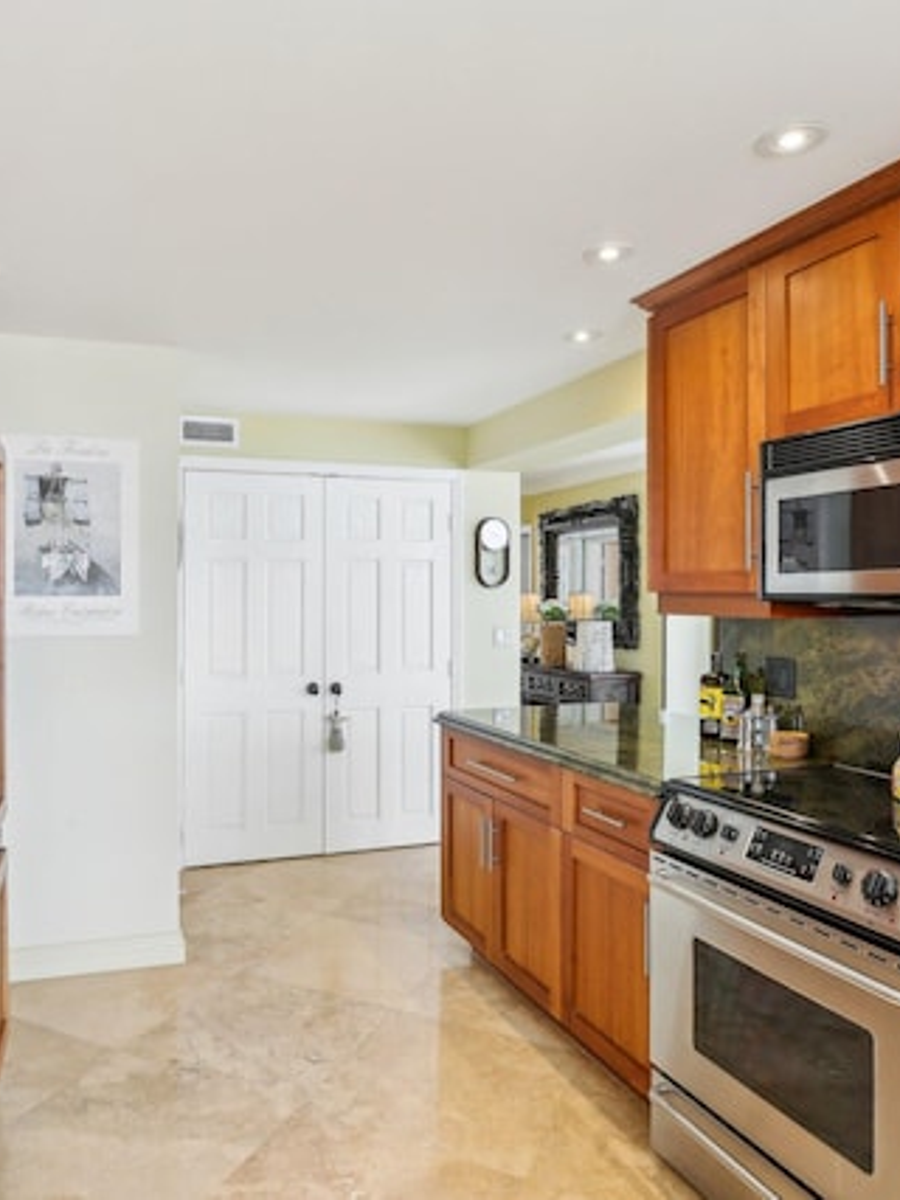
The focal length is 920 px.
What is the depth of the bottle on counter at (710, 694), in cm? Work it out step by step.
Endpoints: (714, 651), (710, 736)
Real size ≈ 27.4 cm
Size in pixels = √((714 − 710)² + (736 − 651)²) = 85 px
Depth = focal length × real size / size in pixels = 920 × 27.4 / 85 = 296.6 cm
